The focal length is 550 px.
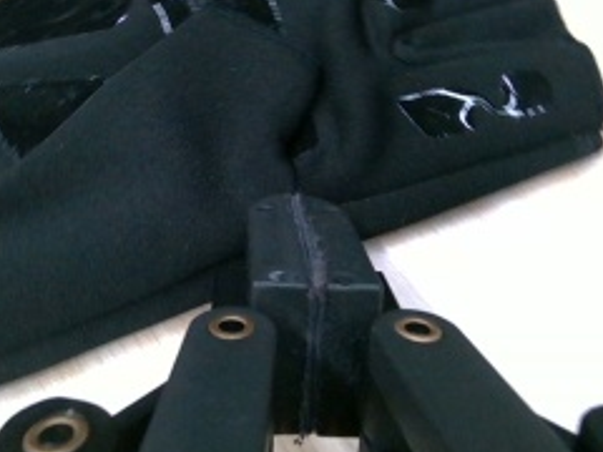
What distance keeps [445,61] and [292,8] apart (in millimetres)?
37

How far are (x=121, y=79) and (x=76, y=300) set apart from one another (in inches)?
1.87

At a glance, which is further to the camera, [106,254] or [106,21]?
[106,21]

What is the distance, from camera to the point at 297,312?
75mm

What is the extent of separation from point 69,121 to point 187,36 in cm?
3.3

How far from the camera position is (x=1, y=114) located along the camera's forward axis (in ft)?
0.35

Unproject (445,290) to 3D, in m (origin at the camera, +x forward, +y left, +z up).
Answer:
(0.100, -0.025, -0.011)

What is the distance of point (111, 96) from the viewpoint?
105mm

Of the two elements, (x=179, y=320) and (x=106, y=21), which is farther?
(x=106, y=21)

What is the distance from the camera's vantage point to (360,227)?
0.10 m

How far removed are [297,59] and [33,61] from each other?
0.192 feet

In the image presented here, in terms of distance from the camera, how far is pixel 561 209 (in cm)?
10.8

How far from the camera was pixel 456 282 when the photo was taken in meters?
0.10

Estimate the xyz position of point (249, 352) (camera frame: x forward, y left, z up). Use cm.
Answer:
(6.4, 0.6, -1.5)

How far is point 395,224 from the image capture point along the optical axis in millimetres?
105

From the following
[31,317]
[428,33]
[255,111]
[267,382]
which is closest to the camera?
[267,382]

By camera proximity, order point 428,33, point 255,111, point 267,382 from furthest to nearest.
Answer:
point 428,33
point 255,111
point 267,382

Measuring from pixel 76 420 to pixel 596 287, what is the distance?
0.357 feet

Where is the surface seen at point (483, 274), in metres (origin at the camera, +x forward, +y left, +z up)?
(0.102, -0.032, -0.009)

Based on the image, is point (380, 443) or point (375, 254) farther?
point (375, 254)

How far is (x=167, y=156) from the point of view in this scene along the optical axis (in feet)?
0.33

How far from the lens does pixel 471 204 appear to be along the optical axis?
0.11m
